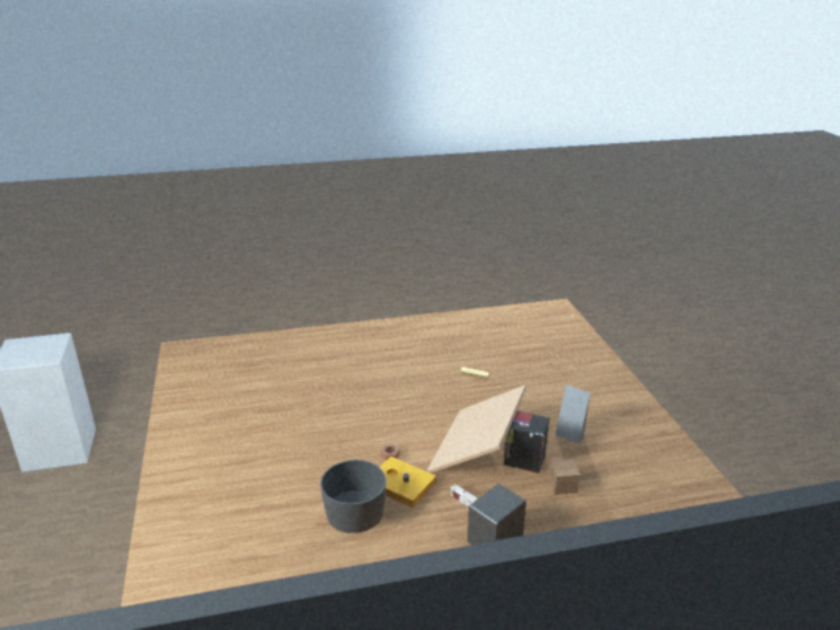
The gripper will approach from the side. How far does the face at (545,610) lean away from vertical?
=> 0 degrees
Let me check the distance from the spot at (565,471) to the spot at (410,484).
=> 0.229 metres
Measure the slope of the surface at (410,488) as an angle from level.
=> 1 degree
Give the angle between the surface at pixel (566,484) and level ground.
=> 90 degrees
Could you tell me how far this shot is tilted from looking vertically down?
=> 61 degrees
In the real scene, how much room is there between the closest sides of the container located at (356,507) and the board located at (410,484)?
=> 0.010 metres
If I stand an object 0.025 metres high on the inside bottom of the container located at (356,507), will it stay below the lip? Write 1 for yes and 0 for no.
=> 1
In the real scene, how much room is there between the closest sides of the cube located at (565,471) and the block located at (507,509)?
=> 0.101 metres
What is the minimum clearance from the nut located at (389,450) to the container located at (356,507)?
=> 0.075 metres
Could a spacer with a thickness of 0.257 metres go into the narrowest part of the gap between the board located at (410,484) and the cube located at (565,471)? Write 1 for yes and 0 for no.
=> 0
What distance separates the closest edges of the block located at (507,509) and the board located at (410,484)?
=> 0.099 metres
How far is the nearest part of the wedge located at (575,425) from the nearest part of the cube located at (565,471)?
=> 0.085 metres
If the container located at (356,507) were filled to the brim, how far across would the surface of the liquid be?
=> 0.089 metres
